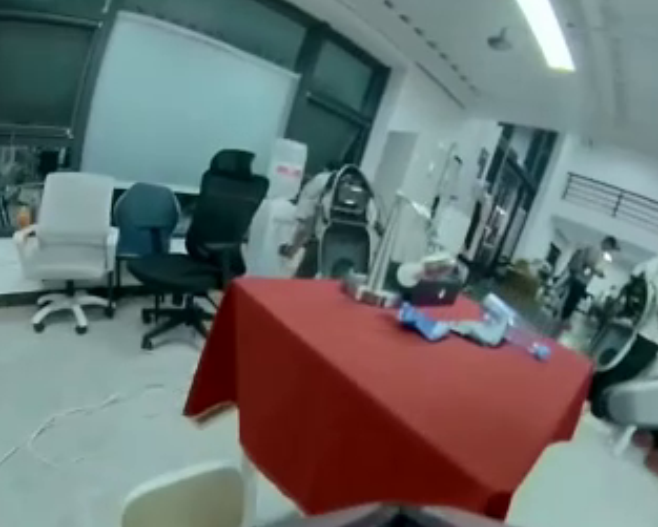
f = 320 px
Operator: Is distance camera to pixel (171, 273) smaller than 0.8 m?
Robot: nope
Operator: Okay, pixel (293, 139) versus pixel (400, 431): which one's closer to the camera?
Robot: pixel (400, 431)
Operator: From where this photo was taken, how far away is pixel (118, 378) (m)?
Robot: 1.36 m
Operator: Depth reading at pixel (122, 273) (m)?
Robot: 2.24 m
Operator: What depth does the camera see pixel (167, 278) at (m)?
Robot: 1.61 m
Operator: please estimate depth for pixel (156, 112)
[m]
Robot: 2.38 m
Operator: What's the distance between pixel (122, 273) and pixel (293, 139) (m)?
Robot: 1.91 m
